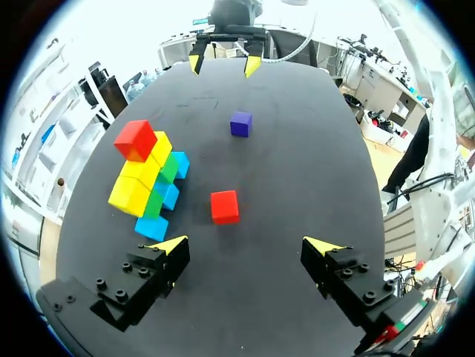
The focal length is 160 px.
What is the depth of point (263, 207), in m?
0.201
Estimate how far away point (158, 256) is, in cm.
6.2
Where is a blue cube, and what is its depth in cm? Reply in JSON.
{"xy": [152, 228], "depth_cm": 15.7}
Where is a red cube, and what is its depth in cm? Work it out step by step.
Pixel: (225, 208)
Opposite edges: (211, 209), (237, 206)
Size in the image = √((237 − 211)² + (209 − 206)²) = 26 px
Physical size ≈ 2.9 cm
Distance from the camera = focal length × physical size ÷ size in the image = 160 × 2.9 ÷ 26 = 17.8 cm
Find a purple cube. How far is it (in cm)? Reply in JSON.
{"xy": [241, 120], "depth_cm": 24.1}
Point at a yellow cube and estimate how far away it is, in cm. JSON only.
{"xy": [129, 195], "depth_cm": 11.4}
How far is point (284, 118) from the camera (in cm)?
29.0
